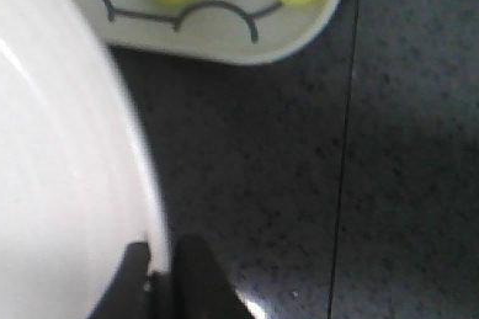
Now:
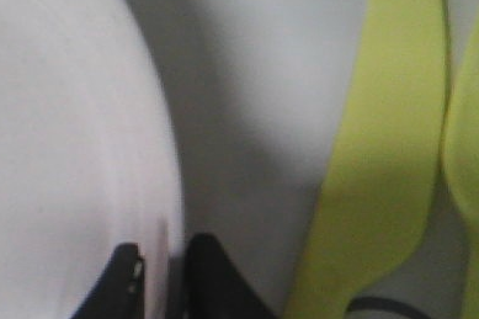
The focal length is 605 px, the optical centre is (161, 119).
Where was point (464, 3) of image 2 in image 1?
out of view
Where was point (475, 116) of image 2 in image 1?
out of view
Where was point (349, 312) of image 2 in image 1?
out of view
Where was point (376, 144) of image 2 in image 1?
out of view
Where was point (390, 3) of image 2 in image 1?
out of view
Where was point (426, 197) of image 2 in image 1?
out of view
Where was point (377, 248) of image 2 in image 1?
out of view
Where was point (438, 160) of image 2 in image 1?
out of view
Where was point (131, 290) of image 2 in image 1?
on the gripper
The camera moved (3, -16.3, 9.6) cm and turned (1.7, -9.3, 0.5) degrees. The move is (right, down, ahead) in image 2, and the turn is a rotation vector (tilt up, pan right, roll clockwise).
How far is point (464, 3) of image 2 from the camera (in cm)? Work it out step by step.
In image 1: out of view, so can't triangulate
Estimated depth ≈ 13.1 cm
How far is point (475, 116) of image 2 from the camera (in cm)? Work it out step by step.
In image 1: out of view, so can't triangulate
Estimated depth ≈ 12.6 cm
